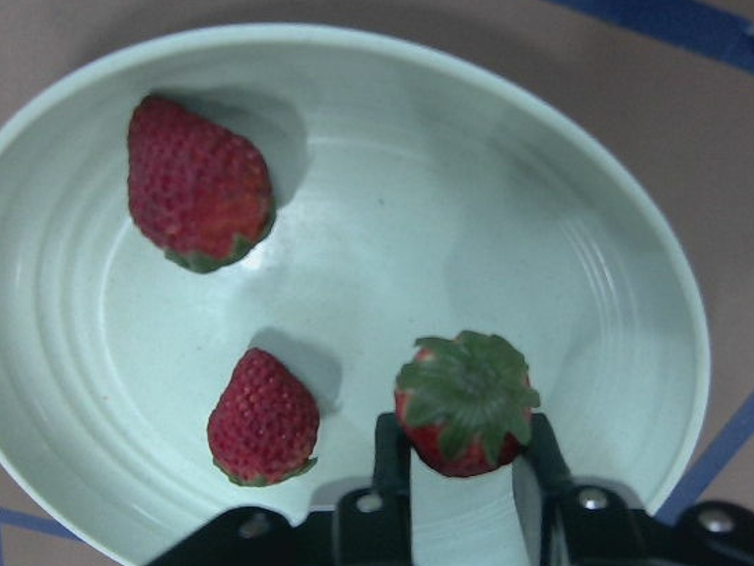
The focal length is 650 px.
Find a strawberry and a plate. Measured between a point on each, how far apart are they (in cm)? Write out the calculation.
Strawberry: at (465, 418), depth ≈ 12.9 cm
Plate: at (545, 240), depth ≈ 15.7 cm
Gap across the image ≈ 4.4 cm
Depth gap = 15.7 - 12.9 = 2.8 cm
Total distance = sqrt(gap across the image^2 + depth gap^2) = sqrt(4.4^2 + 2.8^2) = 5.2 cm
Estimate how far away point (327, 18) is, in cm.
14.2
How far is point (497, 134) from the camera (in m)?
0.138
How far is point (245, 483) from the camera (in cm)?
18.4
